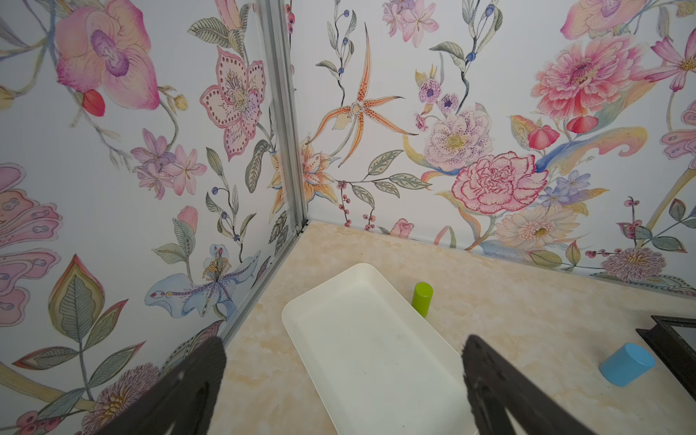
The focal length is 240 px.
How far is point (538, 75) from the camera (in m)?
0.386
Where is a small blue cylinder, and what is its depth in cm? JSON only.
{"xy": [632, 360], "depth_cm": 32.7}
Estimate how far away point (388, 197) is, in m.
0.579
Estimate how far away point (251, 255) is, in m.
0.523
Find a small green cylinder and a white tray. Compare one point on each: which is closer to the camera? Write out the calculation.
Small green cylinder: pixel (424, 289), depth ≈ 40.7 cm
White tray: pixel (382, 366), depth ≈ 36.7 cm
Comparison: 36.7 < 40.7
Closer: white tray
